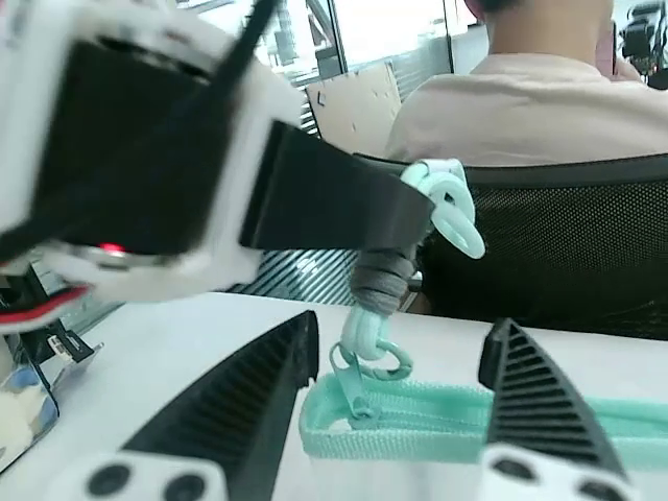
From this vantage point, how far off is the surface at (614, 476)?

about 7.4 cm

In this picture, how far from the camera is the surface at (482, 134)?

about 58.0 cm

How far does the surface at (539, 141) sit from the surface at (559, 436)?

about 52.3 cm

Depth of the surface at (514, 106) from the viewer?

about 56.0 cm

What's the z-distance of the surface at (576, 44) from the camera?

about 57.5 cm

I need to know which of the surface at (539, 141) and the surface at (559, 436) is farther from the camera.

the surface at (539, 141)

